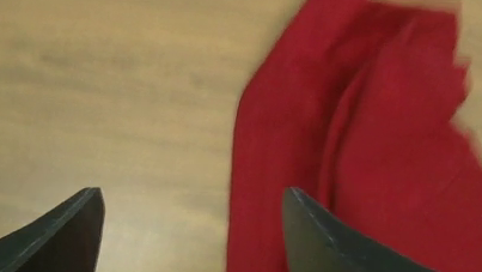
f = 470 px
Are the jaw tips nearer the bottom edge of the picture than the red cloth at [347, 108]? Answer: Yes
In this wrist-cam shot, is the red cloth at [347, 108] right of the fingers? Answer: Yes
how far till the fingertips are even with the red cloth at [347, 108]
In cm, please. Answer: 15.0
